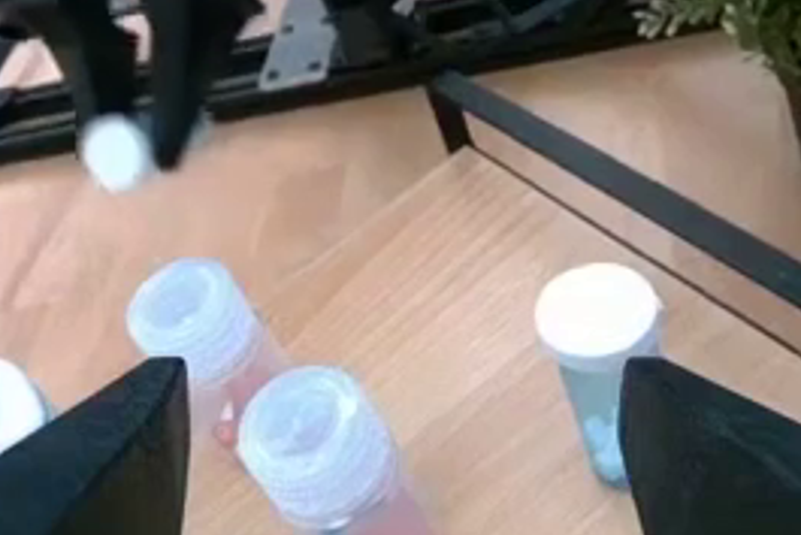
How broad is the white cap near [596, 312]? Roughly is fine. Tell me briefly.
Something like 26 millimeters.

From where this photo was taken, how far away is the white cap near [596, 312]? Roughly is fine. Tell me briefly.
Close to 215 millimeters.

